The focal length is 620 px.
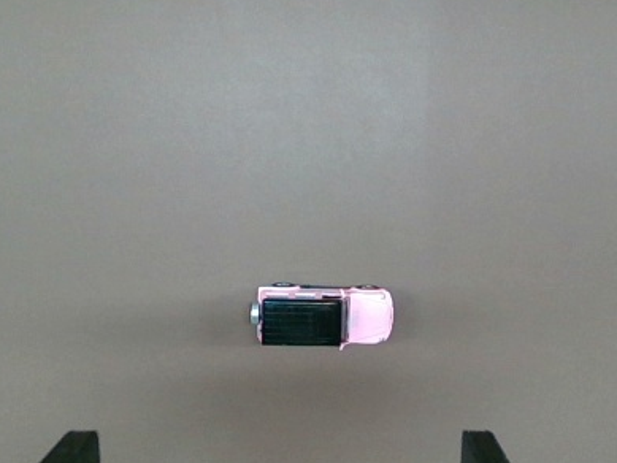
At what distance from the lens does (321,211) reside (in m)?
0.585

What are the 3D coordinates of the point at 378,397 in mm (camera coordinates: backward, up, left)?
(-601, -161, -68)

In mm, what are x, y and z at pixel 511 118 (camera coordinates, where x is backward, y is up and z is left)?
(-578, 108, -194)

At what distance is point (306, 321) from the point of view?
54.0 centimetres

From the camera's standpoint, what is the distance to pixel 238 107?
575mm

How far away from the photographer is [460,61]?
573 millimetres

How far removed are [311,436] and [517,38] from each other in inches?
16.95

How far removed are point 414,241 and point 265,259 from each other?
14.3cm

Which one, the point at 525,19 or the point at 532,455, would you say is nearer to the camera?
the point at 525,19

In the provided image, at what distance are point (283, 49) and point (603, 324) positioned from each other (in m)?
0.408

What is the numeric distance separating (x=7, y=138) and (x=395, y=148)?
364 mm

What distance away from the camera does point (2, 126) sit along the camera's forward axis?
0.574 metres

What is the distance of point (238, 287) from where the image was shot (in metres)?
0.590

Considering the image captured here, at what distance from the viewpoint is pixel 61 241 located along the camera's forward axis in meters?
0.584

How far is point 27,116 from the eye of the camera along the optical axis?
0.573 meters

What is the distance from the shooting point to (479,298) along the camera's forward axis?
0.594 meters

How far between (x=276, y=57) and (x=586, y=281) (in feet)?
1.206

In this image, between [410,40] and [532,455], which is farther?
[532,455]

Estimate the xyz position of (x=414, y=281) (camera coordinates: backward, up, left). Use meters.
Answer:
(-0.592, -0.048, -0.102)

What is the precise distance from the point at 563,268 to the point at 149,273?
15.68 inches
